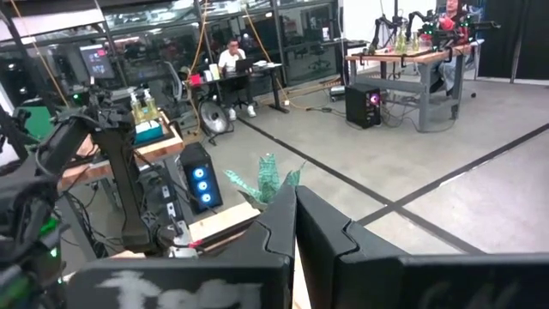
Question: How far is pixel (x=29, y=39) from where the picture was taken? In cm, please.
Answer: 406.4 cm

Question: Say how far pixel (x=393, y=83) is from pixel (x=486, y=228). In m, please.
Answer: 2.026 m

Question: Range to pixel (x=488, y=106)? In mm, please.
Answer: 3485 mm

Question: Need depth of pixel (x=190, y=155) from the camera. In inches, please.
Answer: 89.9 in

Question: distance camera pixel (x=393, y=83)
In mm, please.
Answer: 3284 mm

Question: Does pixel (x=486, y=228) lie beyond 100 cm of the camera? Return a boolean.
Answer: true

